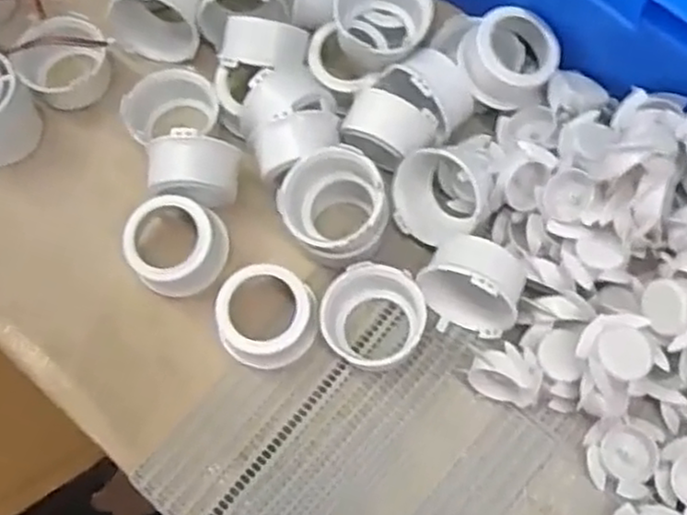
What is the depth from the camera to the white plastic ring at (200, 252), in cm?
40.5
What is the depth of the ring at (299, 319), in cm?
38.7
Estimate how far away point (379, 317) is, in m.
0.368
